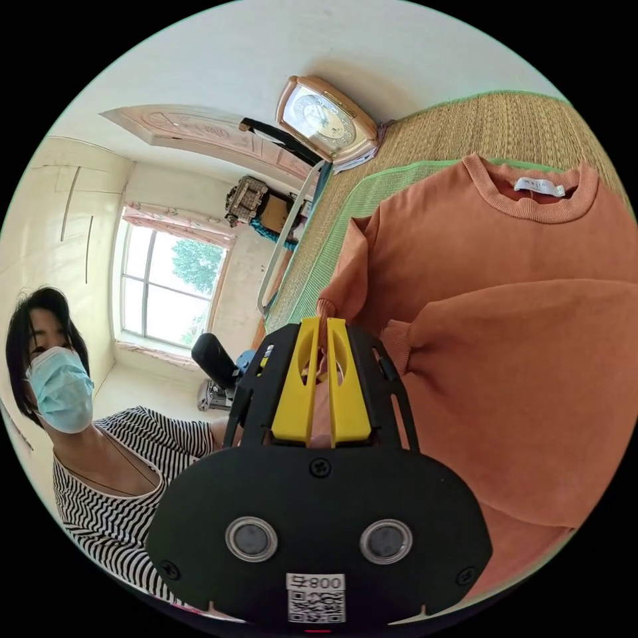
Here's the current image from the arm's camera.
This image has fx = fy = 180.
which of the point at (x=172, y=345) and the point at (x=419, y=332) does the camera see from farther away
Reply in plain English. Measured from the camera, the farther of the point at (x=172, y=345) and the point at (x=419, y=332) is the point at (x=172, y=345).
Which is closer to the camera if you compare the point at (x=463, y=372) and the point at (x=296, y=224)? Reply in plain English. Comparing the point at (x=463, y=372) and the point at (x=296, y=224), the smaller distance from the camera belongs to the point at (x=463, y=372).
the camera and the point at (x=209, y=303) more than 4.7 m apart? no
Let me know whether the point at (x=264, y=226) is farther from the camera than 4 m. no
